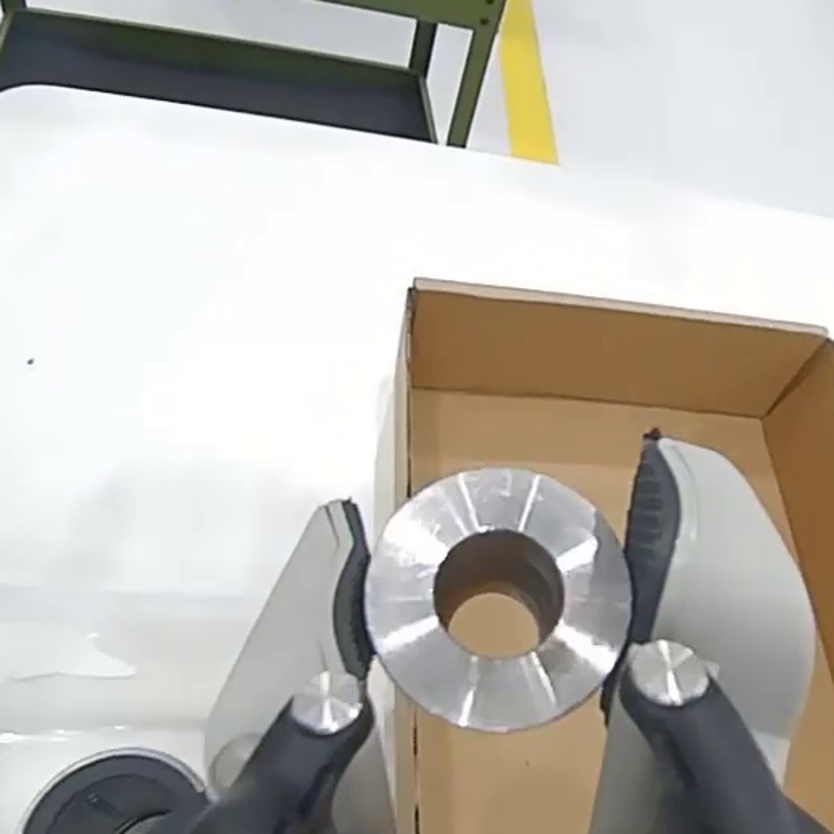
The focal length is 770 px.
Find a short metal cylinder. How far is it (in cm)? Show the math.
Pixel: (546, 538)
Opposite edges: (365, 600), (629, 600)
Span in pixels = 629 − 365 = 264 px
Physical span ≈ 3.8 cm
Distance from the camera = focal length × physical span / span in pixels = 770 × 3.8 / 264 = 11.1 cm
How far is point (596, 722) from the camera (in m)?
0.32
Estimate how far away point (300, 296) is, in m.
0.39
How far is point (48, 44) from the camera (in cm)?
108.7
